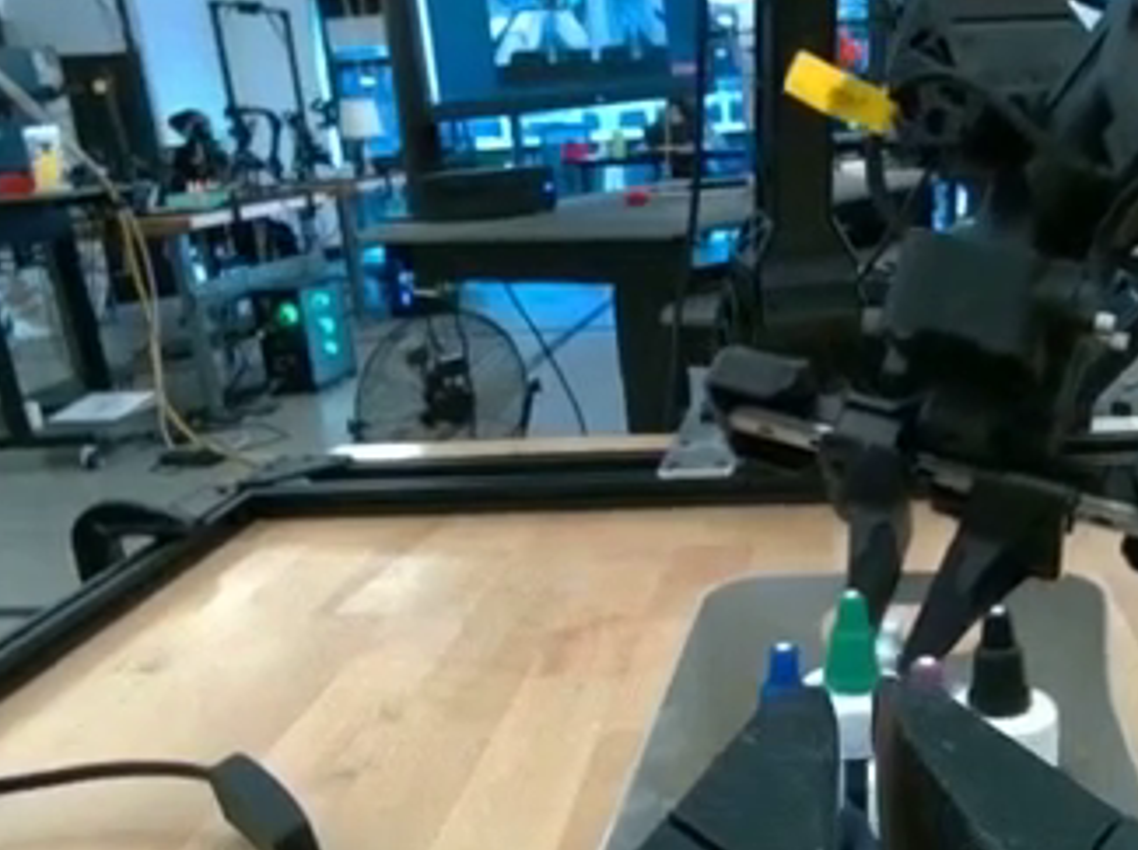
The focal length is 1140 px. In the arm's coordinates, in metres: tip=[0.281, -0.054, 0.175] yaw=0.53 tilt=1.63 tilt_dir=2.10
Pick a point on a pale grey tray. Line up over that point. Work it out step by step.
Pale grey tray: at (765, 610)
Going straight down, the gripper lands: below the image
Error right in the image ~ -0.006 m
Error up in the image ~ 0.277 m
Image right, in the arm's axes = (cos(yaw), sin(yaw)) = (cos(0.53), sin(0.53)) = (0.863, 0.506)
Image up, in the arm's axes = (-sin(yaw), cos(yaw)) = (-0.506, 0.863)
Move = error right * image right + error up * image up = -0.006 * (0.863, 0.506) + 0.277 * (-0.506, 0.863) = (-0.145, 0.236) m
New position = tip + move = (0.281, -0.054) + (-0.145, 0.236) = (0.136, 0.182) m
Distance to move = sqrt((-0.145)**2 + 0.236**2) = 0.277 m
Lined up before moving (within 0.02 m)? 0.277 >= 0.02, so no
